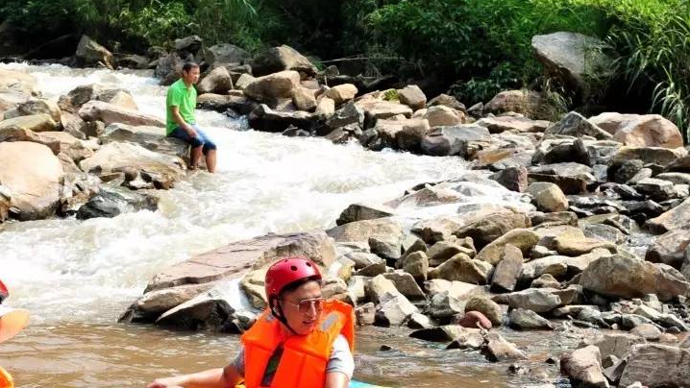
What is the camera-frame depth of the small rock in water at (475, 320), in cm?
718.0
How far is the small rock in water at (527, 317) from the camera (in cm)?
718.8
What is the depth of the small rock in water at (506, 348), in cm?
657.4
